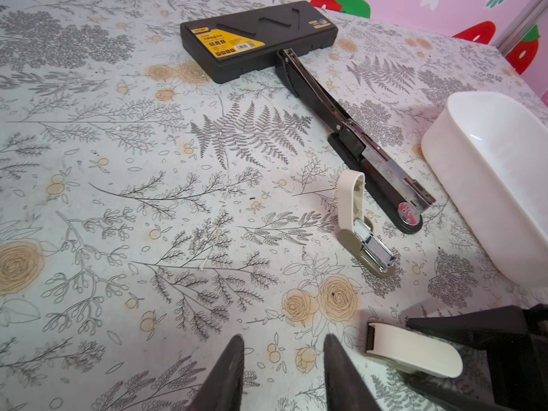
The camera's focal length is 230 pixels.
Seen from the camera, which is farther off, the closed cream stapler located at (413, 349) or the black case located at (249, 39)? The black case.
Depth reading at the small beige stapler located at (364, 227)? 22.8 cm.
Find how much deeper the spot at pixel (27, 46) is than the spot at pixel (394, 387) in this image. 10.1 cm.
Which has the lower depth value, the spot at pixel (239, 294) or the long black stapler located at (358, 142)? The spot at pixel (239, 294).
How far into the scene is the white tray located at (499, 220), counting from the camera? 24.0 cm.
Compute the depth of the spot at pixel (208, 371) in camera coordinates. 16.9 cm.
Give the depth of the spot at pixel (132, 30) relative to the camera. 33.3 cm.
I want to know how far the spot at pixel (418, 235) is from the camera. 26.1 cm.
